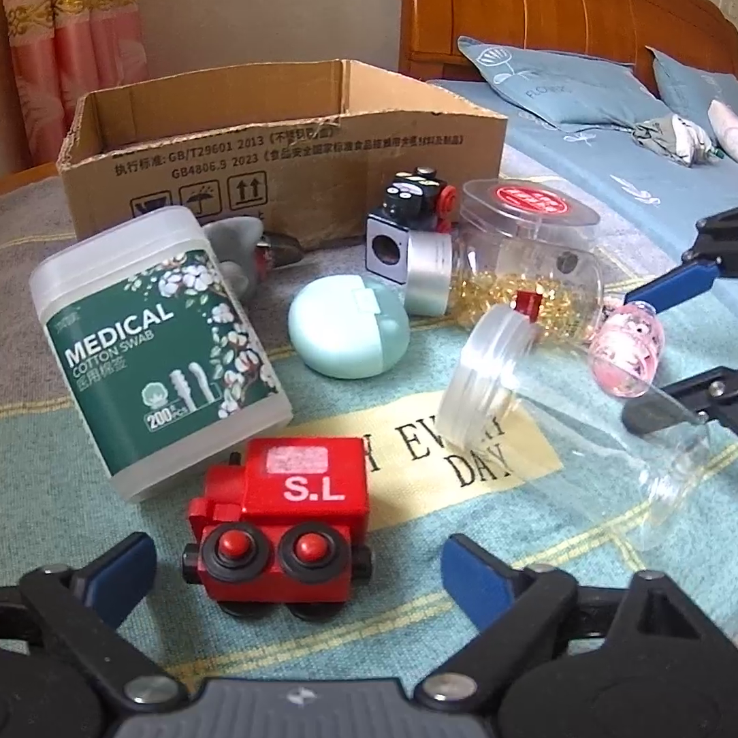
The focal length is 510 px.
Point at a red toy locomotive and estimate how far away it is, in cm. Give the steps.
Position in the image: (278, 523)
Edges: (193, 530), (366, 528)
Apparent size = √((366 − 193)² + (530 − 528)²) = 173 px
Real size ≈ 4.9 cm
Depth = focal length × real size ÷ apparent size = 510 × 4.9 ÷ 173 = 14.4 cm
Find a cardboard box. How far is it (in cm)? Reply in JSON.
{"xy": [300, 148], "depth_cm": 22.5}
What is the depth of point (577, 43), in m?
1.06
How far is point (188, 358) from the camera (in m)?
0.15
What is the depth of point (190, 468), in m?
0.14
